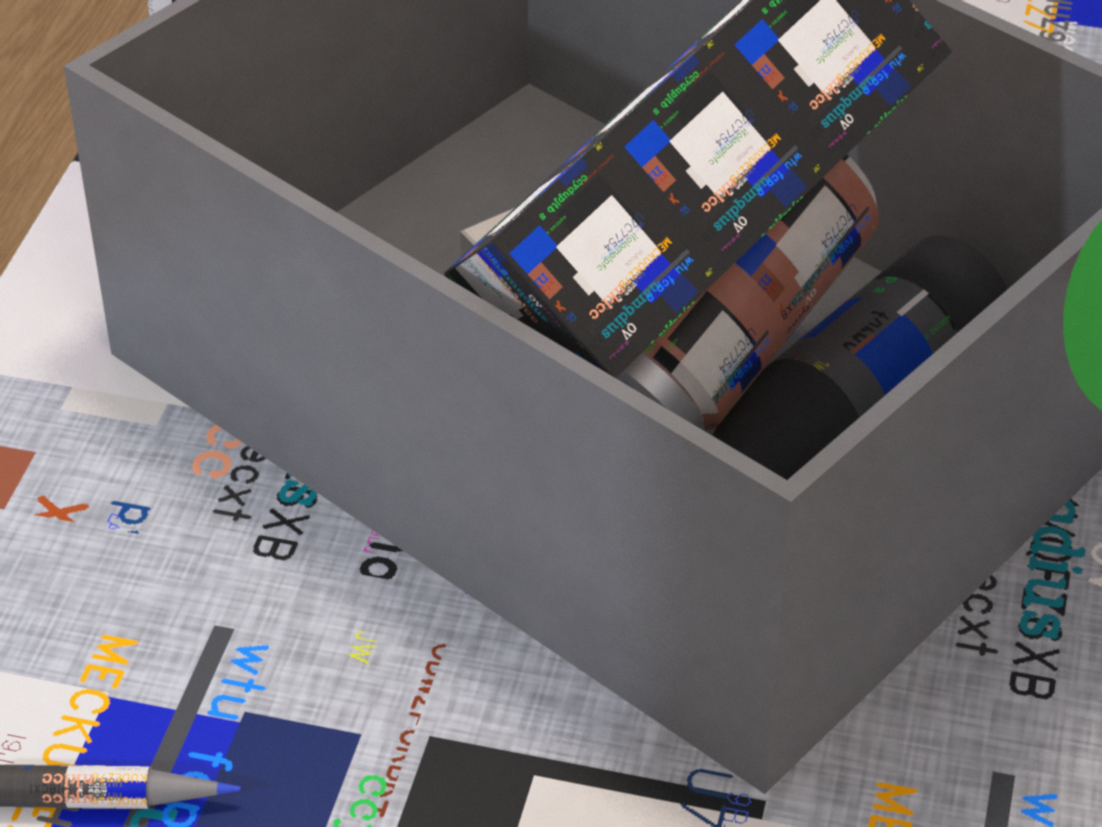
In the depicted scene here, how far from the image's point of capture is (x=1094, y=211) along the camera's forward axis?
1.146 meters

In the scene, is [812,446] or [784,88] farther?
[812,446]

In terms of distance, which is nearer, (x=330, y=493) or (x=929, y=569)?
(x=929, y=569)

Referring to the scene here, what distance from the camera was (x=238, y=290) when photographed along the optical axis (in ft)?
3.639

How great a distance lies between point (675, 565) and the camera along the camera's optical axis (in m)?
0.989

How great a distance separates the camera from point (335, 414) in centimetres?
110.9

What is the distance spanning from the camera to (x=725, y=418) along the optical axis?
1122mm

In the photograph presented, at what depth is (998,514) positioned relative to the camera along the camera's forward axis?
1091mm

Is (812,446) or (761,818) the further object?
(812,446)

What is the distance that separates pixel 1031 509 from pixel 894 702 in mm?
116

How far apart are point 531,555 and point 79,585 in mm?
208

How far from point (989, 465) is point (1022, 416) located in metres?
0.025

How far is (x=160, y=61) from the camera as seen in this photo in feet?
3.751

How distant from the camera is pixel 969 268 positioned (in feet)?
3.861

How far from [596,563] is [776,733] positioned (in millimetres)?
99

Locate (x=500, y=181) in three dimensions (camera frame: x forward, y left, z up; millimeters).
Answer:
(1317, 26, 120)

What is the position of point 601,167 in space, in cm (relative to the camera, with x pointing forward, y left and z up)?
(99.9, -2.0, 9.6)

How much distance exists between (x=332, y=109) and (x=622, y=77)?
0.527ft

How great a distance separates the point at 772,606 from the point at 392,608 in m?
0.213

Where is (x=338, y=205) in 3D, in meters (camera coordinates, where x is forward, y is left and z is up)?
(1.297, 0.108, 0.106)

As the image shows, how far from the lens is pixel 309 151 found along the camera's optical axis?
4.128 feet
